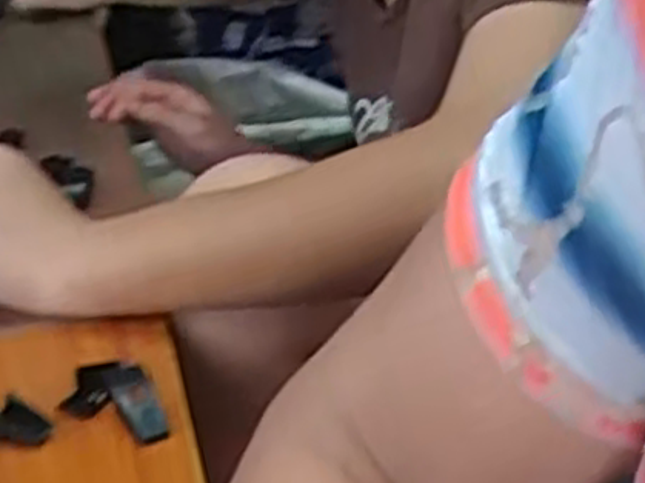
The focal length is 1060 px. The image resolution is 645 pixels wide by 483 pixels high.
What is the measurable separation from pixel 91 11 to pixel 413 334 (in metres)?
1.189

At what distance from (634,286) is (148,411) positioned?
0.306m

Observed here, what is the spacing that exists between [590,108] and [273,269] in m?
0.321

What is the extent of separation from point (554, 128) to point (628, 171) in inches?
1.02

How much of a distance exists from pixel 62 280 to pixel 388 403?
0.331 metres

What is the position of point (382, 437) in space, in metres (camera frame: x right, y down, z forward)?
(0.016, 0.052, 0.282)

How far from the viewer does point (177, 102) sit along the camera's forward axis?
0.955m

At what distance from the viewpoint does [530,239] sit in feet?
0.803

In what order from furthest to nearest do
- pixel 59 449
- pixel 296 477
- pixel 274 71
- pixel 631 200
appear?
pixel 274 71
pixel 59 449
pixel 296 477
pixel 631 200

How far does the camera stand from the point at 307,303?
55.2cm

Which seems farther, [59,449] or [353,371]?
[59,449]

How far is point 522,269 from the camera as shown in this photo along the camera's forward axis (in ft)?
0.813

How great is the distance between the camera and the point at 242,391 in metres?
0.601

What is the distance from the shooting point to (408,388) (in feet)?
0.923

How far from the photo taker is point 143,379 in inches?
20.16

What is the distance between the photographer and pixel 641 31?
23.1cm

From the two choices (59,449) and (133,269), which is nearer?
(59,449)

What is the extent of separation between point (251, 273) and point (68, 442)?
0.413ft

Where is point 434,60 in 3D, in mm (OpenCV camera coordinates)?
(75, -120, 706)

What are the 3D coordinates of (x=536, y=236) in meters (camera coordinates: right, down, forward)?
(0.049, -0.001, 0.244)

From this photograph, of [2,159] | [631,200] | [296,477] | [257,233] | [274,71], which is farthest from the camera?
[274,71]

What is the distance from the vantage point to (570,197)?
23.8 cm
